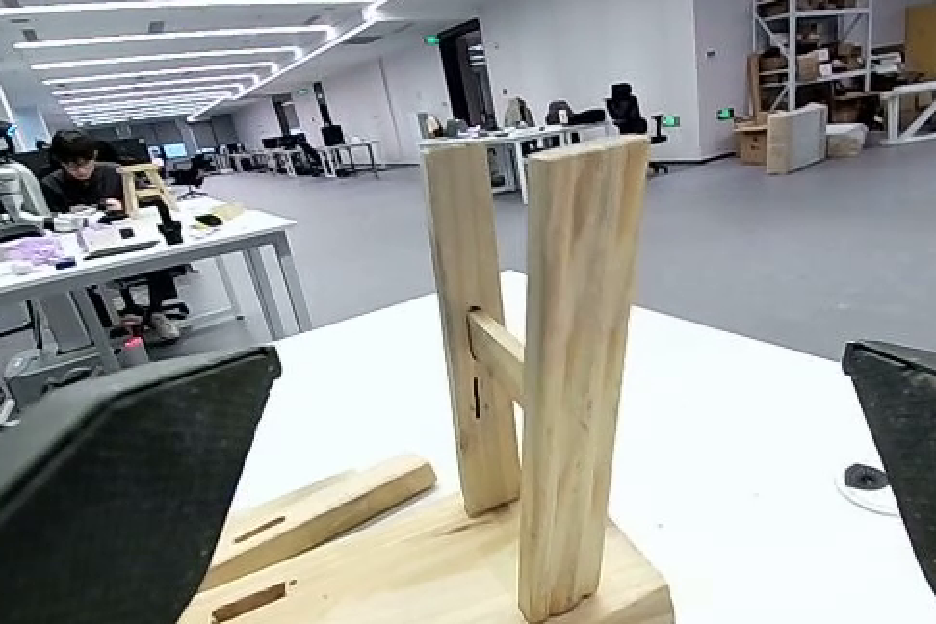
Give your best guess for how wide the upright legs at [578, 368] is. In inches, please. 1.5 inches, roughly.
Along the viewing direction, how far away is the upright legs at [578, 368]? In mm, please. It's roughly 216 millimeters from the lens.
